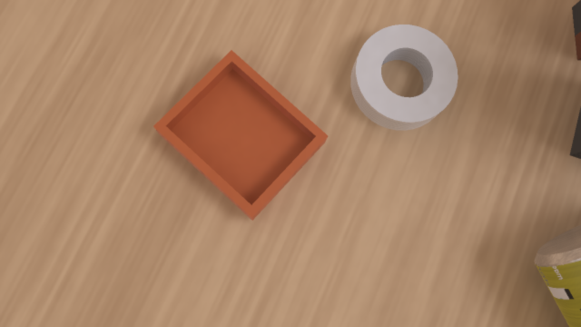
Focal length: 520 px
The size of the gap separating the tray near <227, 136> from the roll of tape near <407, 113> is 3 centimetres.
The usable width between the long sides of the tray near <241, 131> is 6 centimetres.
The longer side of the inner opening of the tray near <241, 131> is 7 centimetres.
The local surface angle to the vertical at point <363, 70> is 90 deg.
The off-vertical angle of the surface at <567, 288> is 13 deg.
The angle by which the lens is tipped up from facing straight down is 12 deg.
